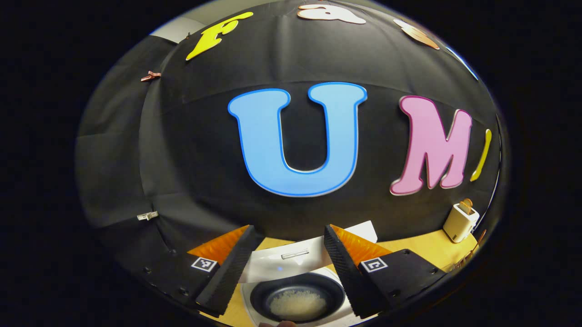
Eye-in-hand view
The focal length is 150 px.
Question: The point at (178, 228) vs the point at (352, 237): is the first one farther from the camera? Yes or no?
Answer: yes

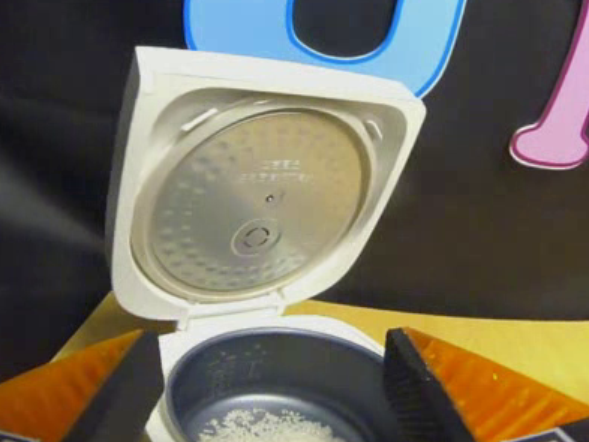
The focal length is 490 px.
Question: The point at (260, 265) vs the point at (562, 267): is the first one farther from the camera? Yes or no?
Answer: no

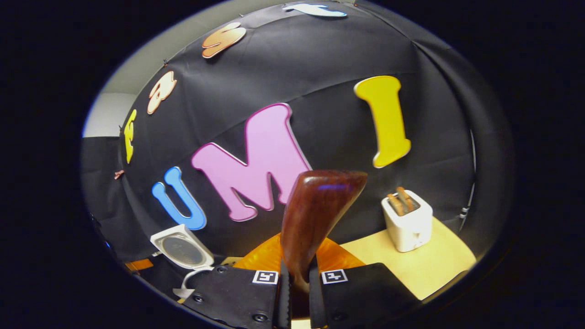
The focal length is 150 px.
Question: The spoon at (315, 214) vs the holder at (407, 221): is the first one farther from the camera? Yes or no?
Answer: no

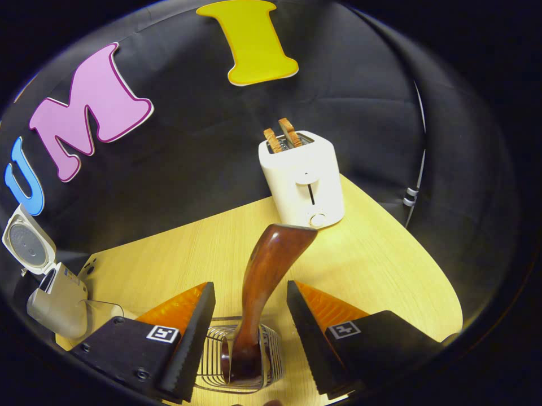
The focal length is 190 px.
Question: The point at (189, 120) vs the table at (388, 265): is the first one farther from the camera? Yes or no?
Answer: yes

